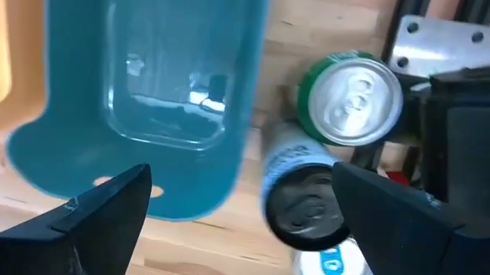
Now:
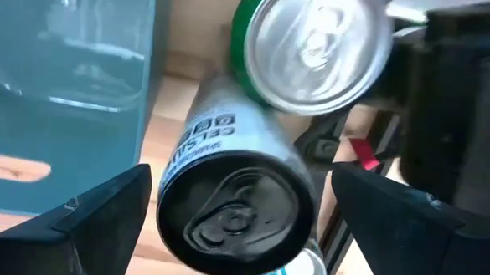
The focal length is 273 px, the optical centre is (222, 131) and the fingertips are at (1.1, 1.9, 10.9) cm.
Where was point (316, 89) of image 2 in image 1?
[355, 129]
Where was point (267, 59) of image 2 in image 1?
[322, 111]
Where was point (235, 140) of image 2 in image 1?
[312, 157]
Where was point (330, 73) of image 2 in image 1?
[364, 118]
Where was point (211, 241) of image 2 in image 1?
[297, 223]
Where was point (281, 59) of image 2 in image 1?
[330, 111]
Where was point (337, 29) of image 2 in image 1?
[366, 92]
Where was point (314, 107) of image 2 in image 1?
[354, 140]
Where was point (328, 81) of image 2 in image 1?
[363, 124]
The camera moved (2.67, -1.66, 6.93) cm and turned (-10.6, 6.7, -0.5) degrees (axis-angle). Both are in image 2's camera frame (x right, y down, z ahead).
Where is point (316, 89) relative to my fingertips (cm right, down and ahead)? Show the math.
In image 1: (355, 129)
Lens distortion: small
Corrected for the turn = (355, 129) rotated by (10.6, -6.7, 0.5) degrees = (320, 80)
Shift in y = 80 − 89 = -9 px, too small to triangulate
Depth by eye ≈ 11.0 cm
Right of the camera = (x − centre x) × depth ÷ focal length = (316 − 222) × 11.0 ÷ 273 = 3.8 cm
Down from the camera = (y − centre y) × depth ÷ focal length = (89 − 131) × 11.0 ÷ 273 = -1.7 cm
From the fingertips = (right, down, depth) − fingertips = (3.8, -1.7, 11.0) − (1.1, 1.9, 10.9) = (2.7, -3.6, 0.1) cm
If I closed now, would that point be between the fingertips? no
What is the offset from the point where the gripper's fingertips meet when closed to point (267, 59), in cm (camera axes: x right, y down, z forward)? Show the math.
In image 1: (322, 111)
Lens distortion: small
Corrected for the turn = (322, 111) rotated by (10.6, -6.7, 0.5) degrees = (290, 61)
Shift in x = 290 − 267 = 23 px
Pixels from centre = 290 − 222 = 68 px
Depth = (focal length × move right − pixels from centre × move ahead) ÷ shift = (273 × 2.67 − 68 × 6.93) ÷ 23 = (728.91 − 471.24) ÷ 23 = 257.67 ÷ 23 = 11.2 cm
Right of the camera = (x − centre x) × depth ÷ focal length = (267 − 222) × 11.2 ÷ 273 = 1.8 cm
Down from the camera = (y − centre y) × depth ÷ focal length = (59 − 131) × 11.2 ÷ 273 = -3.0 cm
From the fingertips = (right, down, depth) − fingertips = (1.8, -3.0, 11.2) − (1.1, 1.9, 10.9) = (0.7, -4.9, 0.3) cm
If I closed now, would that point be between the fingertips? no
